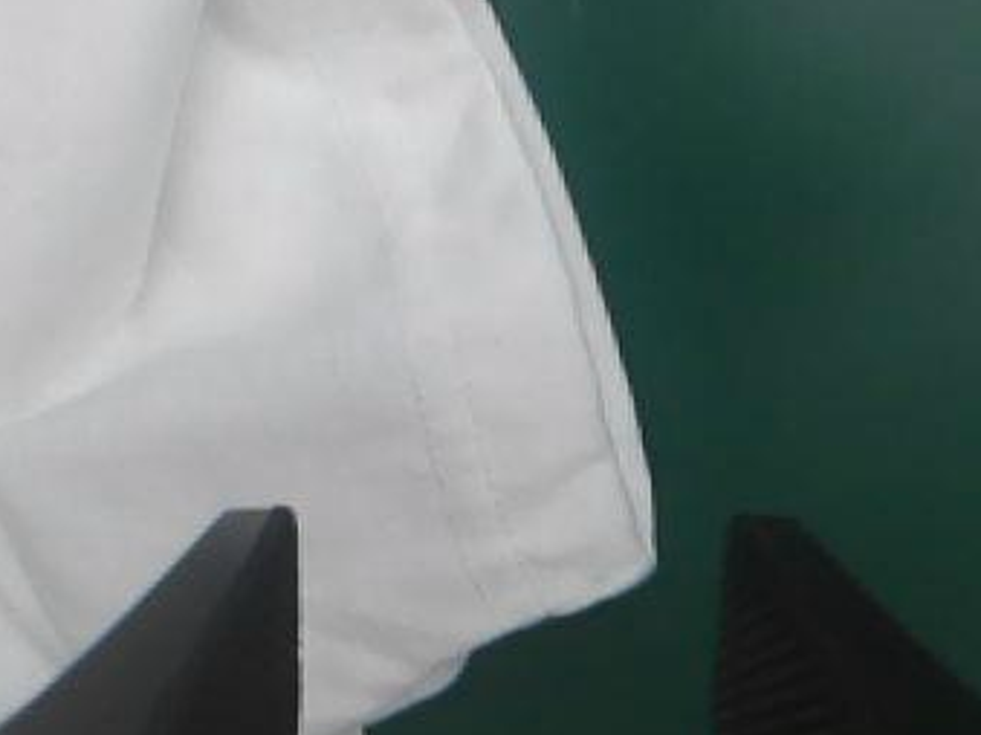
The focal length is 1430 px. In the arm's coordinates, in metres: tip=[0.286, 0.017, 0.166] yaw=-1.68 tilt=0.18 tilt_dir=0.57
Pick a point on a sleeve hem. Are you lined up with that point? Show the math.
Sleeve hem: pixel (525, 363)
Where the gripper would land: (557, 388)
Gap right in the picture ≈ -0.004 m
Gap up in the picture ≈ 0.003 m
Picture right, in the arm's axes = (cos(yaw), sin(yaw)) = (cos(-1.68), sin(-1.68)) = (-0.109, -0.994)
Picture up, in the arm's axes = (-sin(yaw), cos(yaw)) = (0.994, -0.109)
Move = gap right × picture right + gap up × picture up = -0.004 × (-0.109, -0.994) + 0.003 × (0.994, -0.109) = (0.003, 0.004) m
Goal = tip + move = (0.286, 0.017) + (0.003, 0.004) = (0.289, 0.021) m
Length of the move = √(0.003² + 0.004²) = 0.005 m
Lined up (within 0.02 m)? 0.005 < 0.02, so yes
